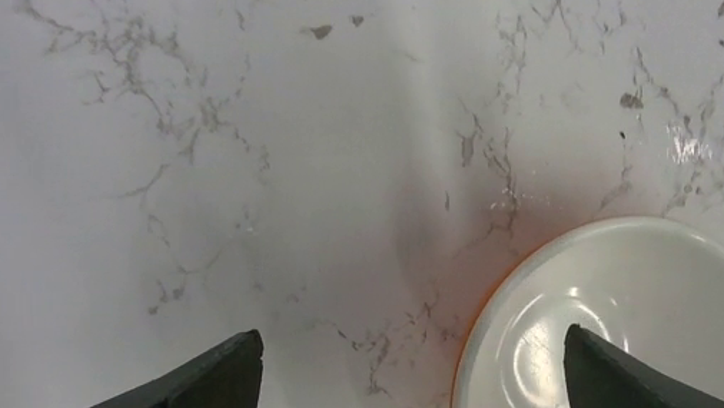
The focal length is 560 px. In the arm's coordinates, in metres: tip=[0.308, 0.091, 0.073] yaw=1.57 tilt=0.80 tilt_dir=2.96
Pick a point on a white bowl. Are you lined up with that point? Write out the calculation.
White bowl: at (650, 285)
Where the gripper would land, going straight down: (383, 304)
Gap right in the picture ~ 0.101 m
Gap up in the picture ~ 0.007 m
Picture right, in the arm's axes = (cos(yaw), sin(yaw)) = (cos(1.57), sin(1.57)) = (0.001, 1.000)
Picture up, in the arm's axes = (-sin(yaw), cos(yaw)) = (-1.000, 0.001)
Move = gap right * picture right + gap up * picture up = 0.101 * (0.001, 1.000) + 0.007 * (-1.000, 0.001) = (-0.007, 0.101) m
New position = tip + move = (0.308, 0.091) + (-0.007, 0.101) = (0.301, 0.192) m
Length of the move = sqrt((-0.007)**2 + 0.101**2) = 0.101 m
Lined up (within 0.02 m)? 0.101 >= 0.02, so no
